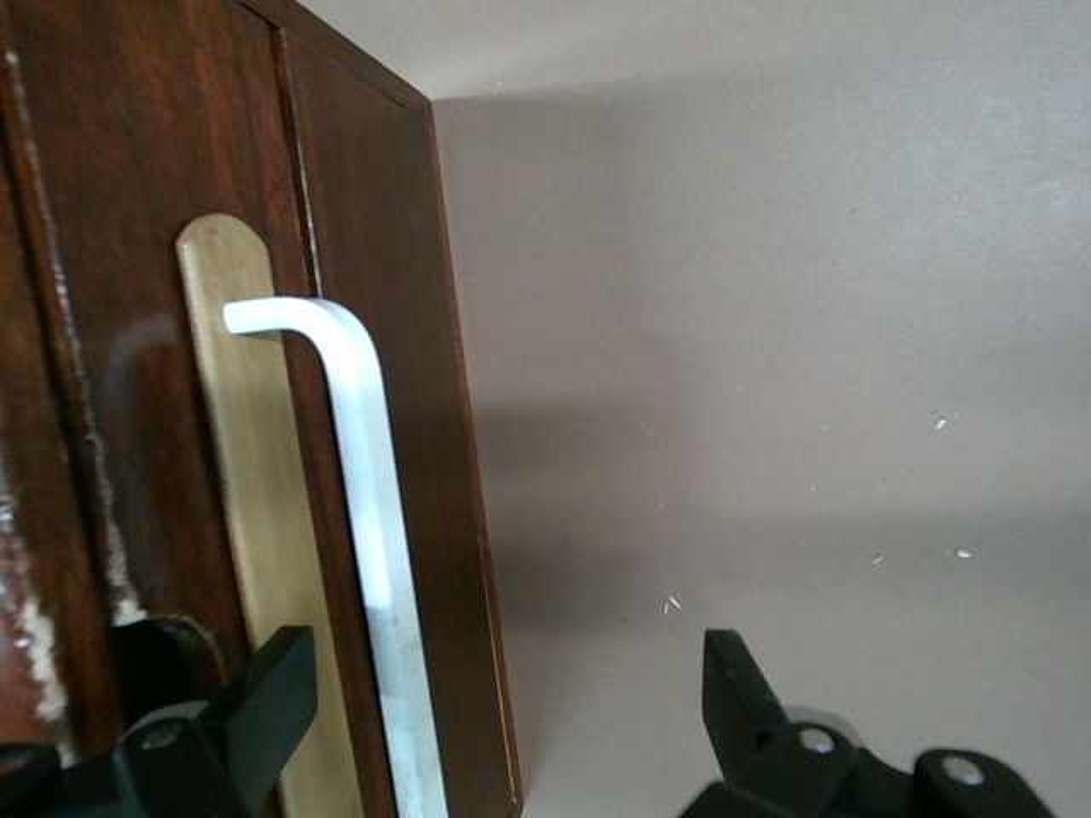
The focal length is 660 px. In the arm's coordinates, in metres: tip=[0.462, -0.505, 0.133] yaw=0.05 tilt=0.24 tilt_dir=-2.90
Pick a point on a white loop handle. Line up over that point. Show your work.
White loop handle: pixel (367, 546)
Going straight down, the gripper lands at: (601, 513)
Offset right in the image: about -0.031 m
Offset up in the image: about 0.032 m, ignoring height (the point only appears below the landing spot because of the viewpoint)
Image right, in the arm's axes = (cos(yaw), sin(yaw)) = (cos(0.05), sin(0.05)) = (0.999, 0.050)
Image up, in the arm's axes = (-sin(yaw), cos(yaw)) = (-0.050, 0.999)
Move = offset right * image right + offset up * image up = -0.031 * (0.999, 0.050) + 0.032 * (-0.050, 0.999) = (-0.033, 0.030) m
Target = tip + move = (0.462, -0.505) + (-0.033, 0.030) = (0.429, -0.475) m
Length of the move = sqrt((-0.033)^2 + 0.030^2) = 0.045 m
Lined up to begin with (within 0.02 m)? 0.045 >= 0.02, so no
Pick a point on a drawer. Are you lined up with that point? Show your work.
Drawer: pixel (173, 428)
Going straight down, the gripper lands at: (601, 513)
Offset right in the image: about -0.064 m
Offset up in the image: about 0.063 m
Image right, in the arm's axes = (cos(yaw), sin(yaw)) = (cos(0.05), sin(0.05)) = (0.999, 0.050)
Image up, in the arm's axes = (-sin(yaw), cos(yaw)) = (-0.050, 0.999)
Move = offset right * image right + offset up * image up = -0.064 * (0.999, 0.050) + 0.063 * (-0.050, 0.999) = (-0.067, 0.060) m
Target = tip + move = (0.462, -0.505) + (-0.067, 0.060) = (0.395, -0.445) m
Length of the move = sqrt((-0.067)^2 + 0.060^2) = 0.090 m
Lined up (within 0.02 m)? 0.090 >= 0.02, so no
